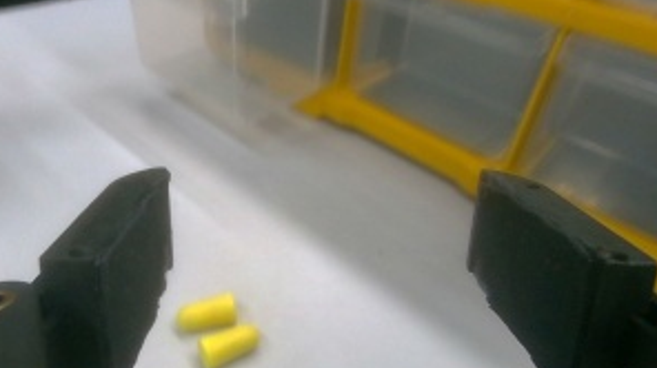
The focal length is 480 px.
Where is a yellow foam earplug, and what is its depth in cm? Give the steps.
Pixel: (229, 344)
Opposite edges: (200, 357), (259, 337)
Span in the image = sqrt((259 - 200)^2 + (357 - 337)^2) = 62 px
True span: about 2.5 cm
Distance = focal length * true span / span in the image = 480 * 2.5 / 62 = 19.4 cm
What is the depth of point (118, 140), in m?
0.313
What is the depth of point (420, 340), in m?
0.209
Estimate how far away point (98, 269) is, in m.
0.064
